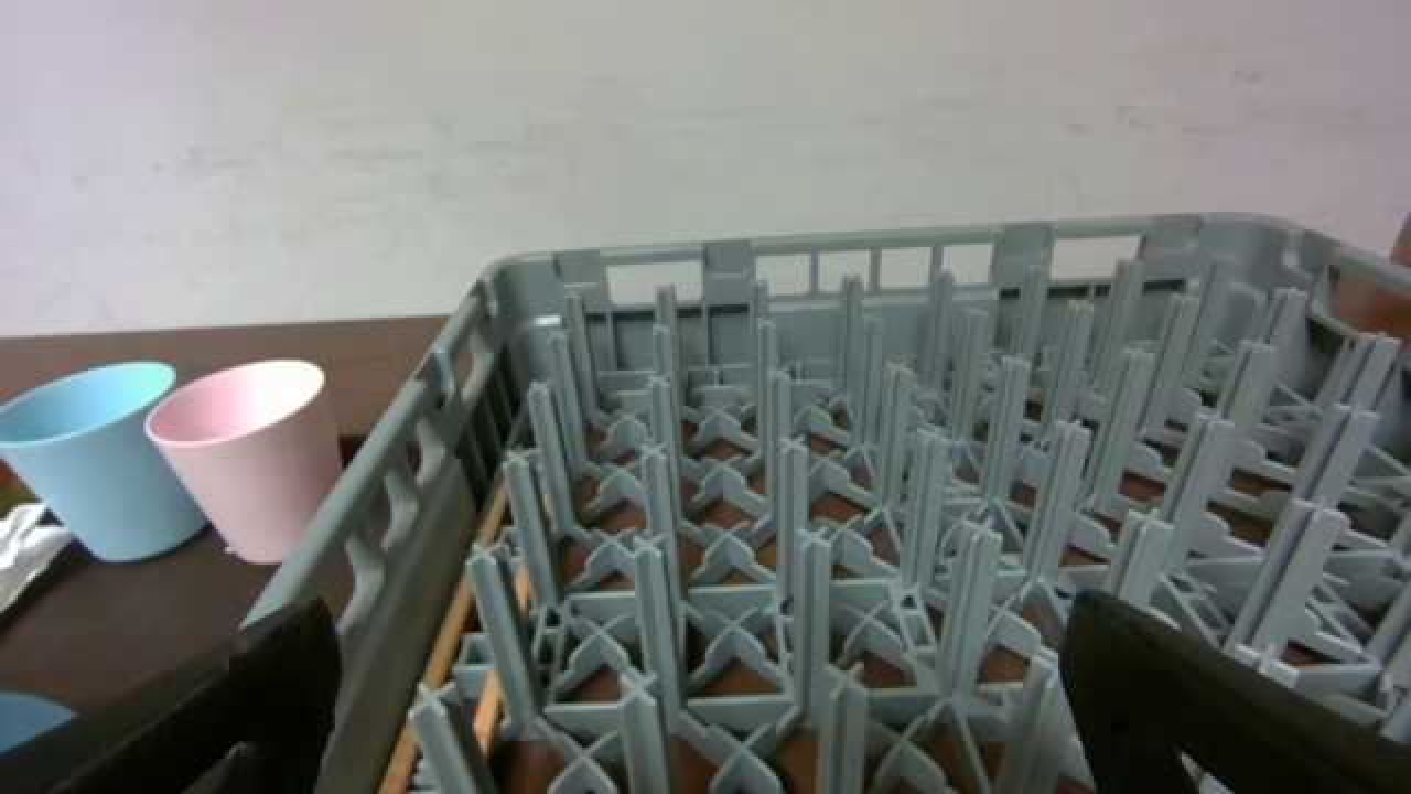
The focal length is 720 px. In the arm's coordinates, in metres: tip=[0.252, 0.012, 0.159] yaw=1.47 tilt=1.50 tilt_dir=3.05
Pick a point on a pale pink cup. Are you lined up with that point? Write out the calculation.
Pale pink cup: at (232, 462)
Spot straight below the gripper: below the image
Error right in the image ~ -0.217 m
Error up in the image ~ 0.192 m
Image right, in the arm's axes = (cos(yaw), sin(yaw)) = (cos(1.47), sin(1.47)) = (0.101, 0.995)
Image up, in the arm's axes = (-sin(yaw), cos(yaw)) = (-0.995, 0.101)
Move = error right * image right + error up * image up = -0.217 * (0.101, 0.995) + 0.192 * (-0.995, 0.101) = (-0.213, -0.197) m
Goal = tip + move = (0.252, 0.012) + (-0.213, -0.197) = (0.039, -0.185) m
Length of the move = sqrt((-0.213)**2 + (-0.197)**2) = 0.290 m
Lined up (within 0.02 m)? 0.290 >= 0.02, so no
